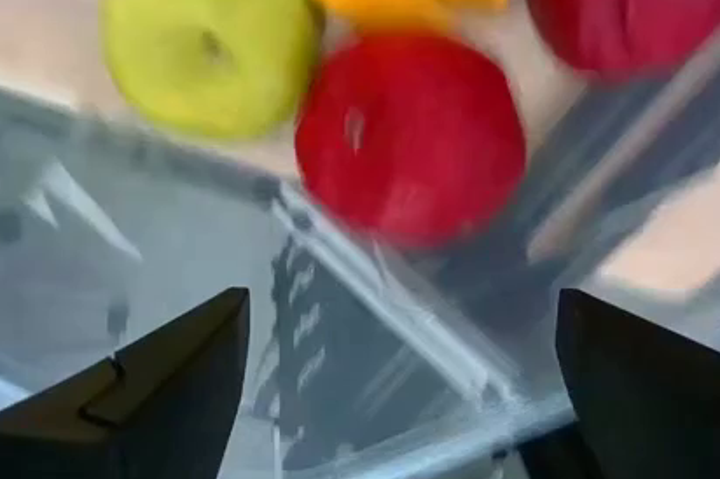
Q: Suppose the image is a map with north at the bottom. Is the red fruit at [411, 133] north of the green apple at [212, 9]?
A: yes
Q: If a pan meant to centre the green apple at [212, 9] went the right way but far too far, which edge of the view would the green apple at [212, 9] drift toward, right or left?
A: right
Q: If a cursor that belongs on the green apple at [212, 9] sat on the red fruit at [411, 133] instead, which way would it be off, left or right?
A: right
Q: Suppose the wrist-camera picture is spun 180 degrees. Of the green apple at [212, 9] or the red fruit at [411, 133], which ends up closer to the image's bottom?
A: the green apple
